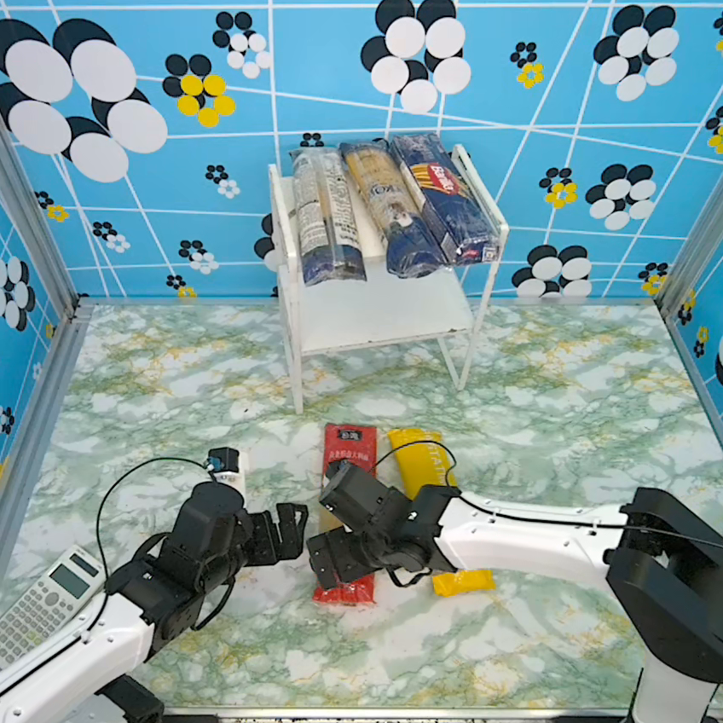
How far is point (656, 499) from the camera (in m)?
0.50
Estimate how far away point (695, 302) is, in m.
1.20
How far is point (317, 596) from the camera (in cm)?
85.1
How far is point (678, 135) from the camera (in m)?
1.00
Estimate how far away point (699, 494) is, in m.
0.96
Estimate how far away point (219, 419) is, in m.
1.06
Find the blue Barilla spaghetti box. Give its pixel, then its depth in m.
(445, 191), 0.831 m
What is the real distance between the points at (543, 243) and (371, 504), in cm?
70.3
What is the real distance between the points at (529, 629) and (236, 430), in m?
0.53
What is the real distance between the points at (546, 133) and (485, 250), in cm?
33.2
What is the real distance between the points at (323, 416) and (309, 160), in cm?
41.5
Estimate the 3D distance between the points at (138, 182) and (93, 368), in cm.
33.9
